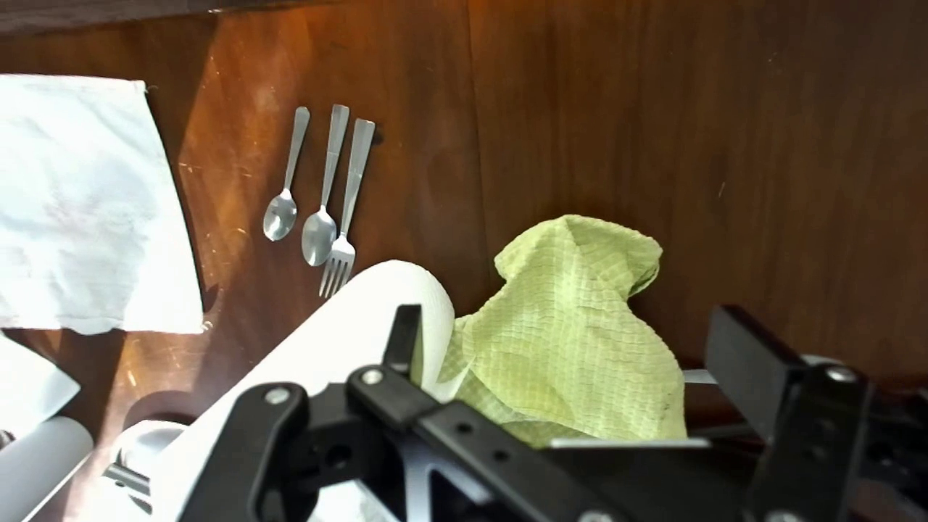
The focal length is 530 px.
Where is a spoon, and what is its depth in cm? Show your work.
Pixel: (320, 223)
Edges: (311, 265), (349, 112)
Span in pixels = sqrt((349 - 311)**2 + (265 - 112)**2) = 158 px
Real span ~ 16.0 cm
Distance = focal length * real span / span in pixels = 530 * 16.0 / 158 = 53.7 cm
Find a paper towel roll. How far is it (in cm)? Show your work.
Pixel: (43, 457)
Edges: (11, 444), (57, 489)
Span in pixels = sqrt((57 - 11)**2 + (489 - 444)**2) = 64 px
Real span ~ 7.6 cm
Distance = focal length * real span / span in pixels = 530 * 7.6 / 64 = 62.9 cm
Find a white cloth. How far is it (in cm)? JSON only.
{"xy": [98, 272], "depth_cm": 58.7}
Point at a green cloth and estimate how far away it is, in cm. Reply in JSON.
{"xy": [571, 368], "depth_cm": 51.0}
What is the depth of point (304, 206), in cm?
53.8
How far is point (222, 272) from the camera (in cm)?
57.6
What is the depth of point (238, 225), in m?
0.55
